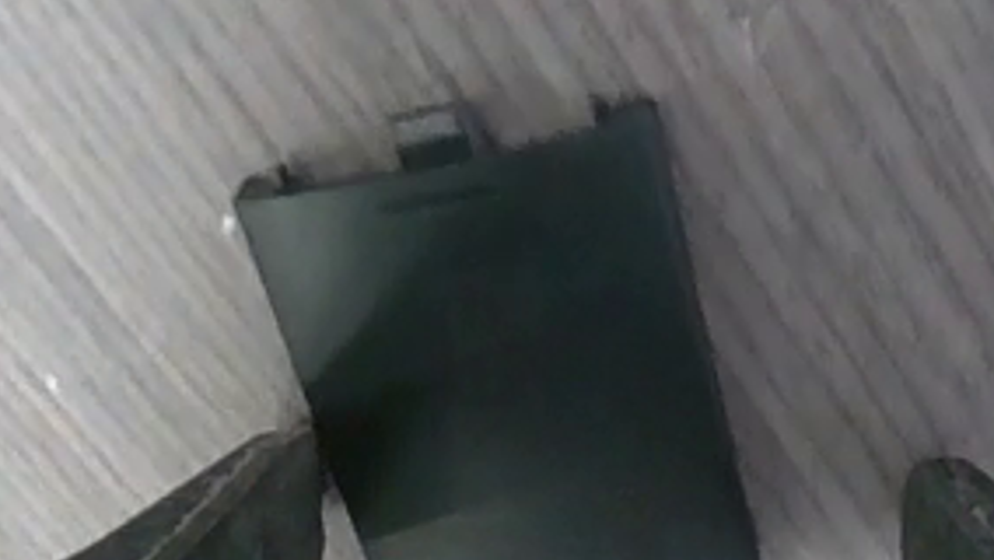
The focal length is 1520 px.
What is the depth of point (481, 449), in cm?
14.5
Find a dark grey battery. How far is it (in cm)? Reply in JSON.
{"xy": [477, 278], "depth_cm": 13.7}
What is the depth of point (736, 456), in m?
0.149
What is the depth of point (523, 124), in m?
0.135
